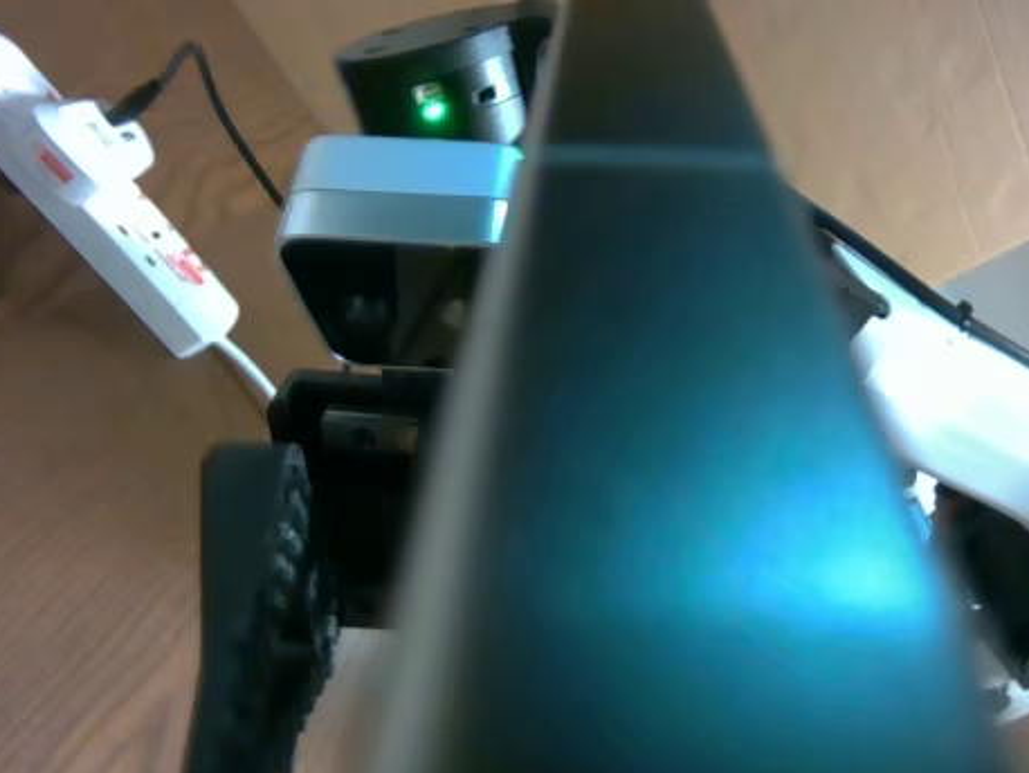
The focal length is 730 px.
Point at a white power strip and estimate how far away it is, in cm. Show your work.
Location: (75, 158)
Edge pixels: (48, 217), (140, 131)
Size in the image = sqrt((140 - 48)^2 + (217 - 131)^2) = 126 px
Actual size ≈ 7.2 cm
Distance = focal length * actual size / size in the image = 730 * 7.2 / 126 = 41.7 cm
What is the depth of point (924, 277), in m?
0.862
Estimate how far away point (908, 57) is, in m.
0.754
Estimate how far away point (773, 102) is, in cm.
78.4
